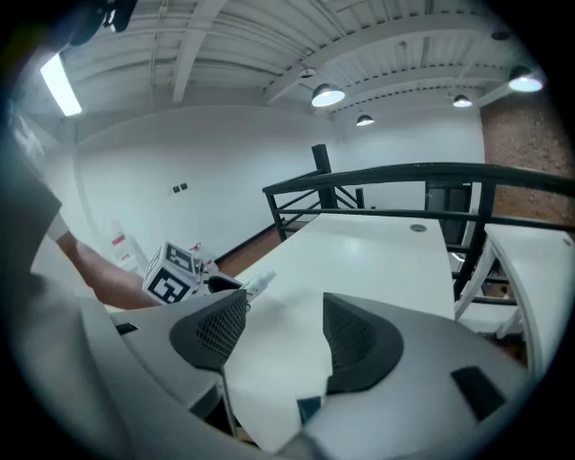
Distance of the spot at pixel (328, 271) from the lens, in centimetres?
37.8cm
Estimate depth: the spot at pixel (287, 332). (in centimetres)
24.4cm
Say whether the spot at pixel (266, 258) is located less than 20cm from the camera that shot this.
No
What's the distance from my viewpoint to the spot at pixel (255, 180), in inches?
101.5in
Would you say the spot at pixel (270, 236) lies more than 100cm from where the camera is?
Yes
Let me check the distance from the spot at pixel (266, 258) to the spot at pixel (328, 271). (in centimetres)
26.2cm
